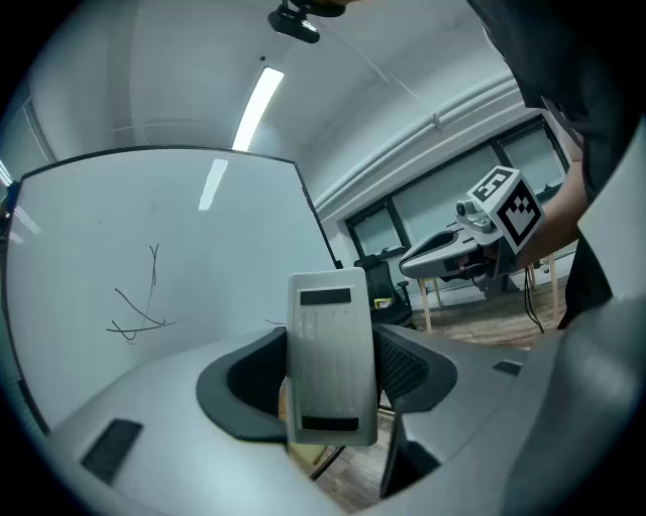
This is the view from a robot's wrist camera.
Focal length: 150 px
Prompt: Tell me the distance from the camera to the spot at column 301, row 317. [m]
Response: 0.084 metres

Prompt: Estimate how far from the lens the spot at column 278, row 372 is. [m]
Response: 0.071 metres

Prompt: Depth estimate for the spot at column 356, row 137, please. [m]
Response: 1.775 metres

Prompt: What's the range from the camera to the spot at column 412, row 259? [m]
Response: 0.189 metres

